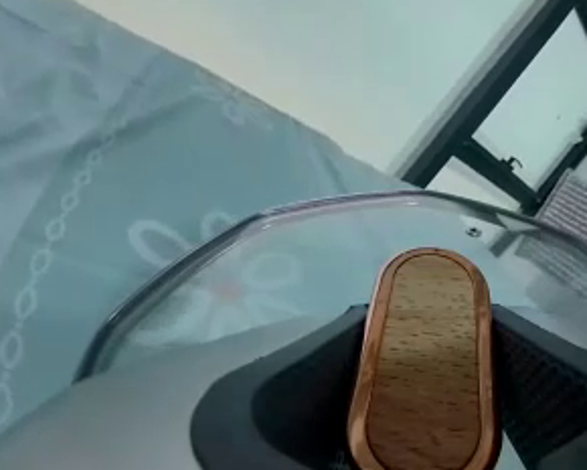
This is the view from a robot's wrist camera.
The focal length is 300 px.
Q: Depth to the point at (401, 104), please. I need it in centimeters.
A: 92.1 cm.
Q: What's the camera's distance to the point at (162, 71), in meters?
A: 0.428 m.
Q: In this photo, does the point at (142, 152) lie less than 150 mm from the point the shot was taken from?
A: No.
